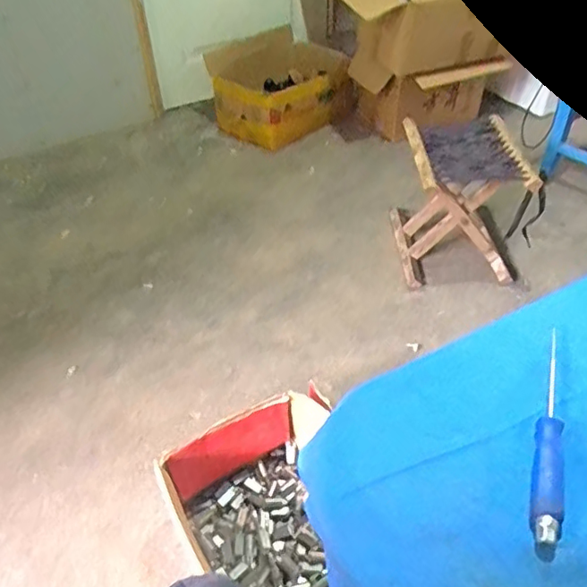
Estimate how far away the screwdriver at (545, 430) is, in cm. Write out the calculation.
Edges: (552, 329), (551, 561)
Actual span parallel to the image plane ≈ 16.5 cm
Span in pixels = sqrt((552 - 551)^2 + (561 - 329)^2) = 232 px
Focal length ≈ 560 px
Distance = focal length * actual span / span in pixels = 560 * 16.5 / 232 = 39.8 cm
